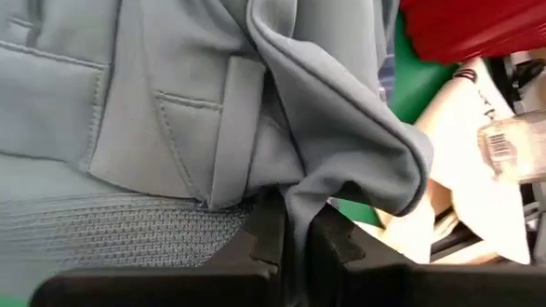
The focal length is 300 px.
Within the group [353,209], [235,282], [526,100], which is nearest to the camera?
[235,282]

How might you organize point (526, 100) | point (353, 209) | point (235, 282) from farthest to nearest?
point (526, 100) → point (353, 209) → point (235, 282)

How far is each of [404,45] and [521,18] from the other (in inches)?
4.08

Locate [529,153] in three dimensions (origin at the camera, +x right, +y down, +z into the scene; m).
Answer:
(0.274, 0.000, 0.327)

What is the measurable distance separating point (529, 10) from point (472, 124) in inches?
5.12

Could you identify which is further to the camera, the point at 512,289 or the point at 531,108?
the point at 531,108

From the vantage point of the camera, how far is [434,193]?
29.2 cm

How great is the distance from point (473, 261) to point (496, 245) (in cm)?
3.0

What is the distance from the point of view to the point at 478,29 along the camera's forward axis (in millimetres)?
281

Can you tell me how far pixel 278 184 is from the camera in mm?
95

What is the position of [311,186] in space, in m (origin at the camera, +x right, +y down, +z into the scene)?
(0.011, 0.009, 0.085)

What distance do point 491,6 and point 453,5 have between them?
0.034 meters

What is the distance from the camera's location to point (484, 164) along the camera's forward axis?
0.348 m

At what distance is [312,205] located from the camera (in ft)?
0.280

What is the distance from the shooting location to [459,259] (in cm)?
32.2

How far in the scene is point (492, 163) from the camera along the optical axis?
34.7cm

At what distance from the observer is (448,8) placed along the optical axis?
29.6cm

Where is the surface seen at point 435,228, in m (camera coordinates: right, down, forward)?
(0.159, 0.073, 0.299)

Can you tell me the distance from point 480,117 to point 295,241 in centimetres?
37.5

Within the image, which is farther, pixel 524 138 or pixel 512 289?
pixel 524 138

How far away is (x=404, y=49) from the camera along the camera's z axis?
339 millimetres

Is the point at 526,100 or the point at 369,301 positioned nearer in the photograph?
the point at 369,301

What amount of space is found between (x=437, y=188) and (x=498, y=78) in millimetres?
219
